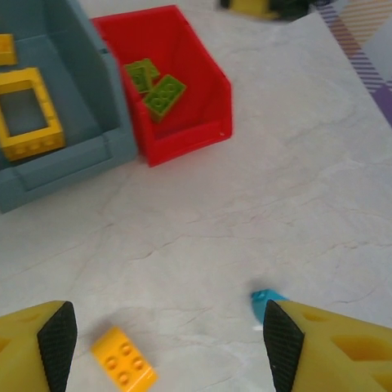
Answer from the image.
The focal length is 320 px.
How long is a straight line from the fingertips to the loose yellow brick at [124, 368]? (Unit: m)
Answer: My estimate: 0.216 m.
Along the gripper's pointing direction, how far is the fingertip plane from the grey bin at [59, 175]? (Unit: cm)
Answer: 22.9 cm from the fingertips.
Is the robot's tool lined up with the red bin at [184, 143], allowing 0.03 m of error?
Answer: no
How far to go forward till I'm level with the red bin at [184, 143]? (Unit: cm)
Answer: Approximately 29.9 cm.
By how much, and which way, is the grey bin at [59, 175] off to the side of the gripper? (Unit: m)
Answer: About 0.108 m to the left, I think.
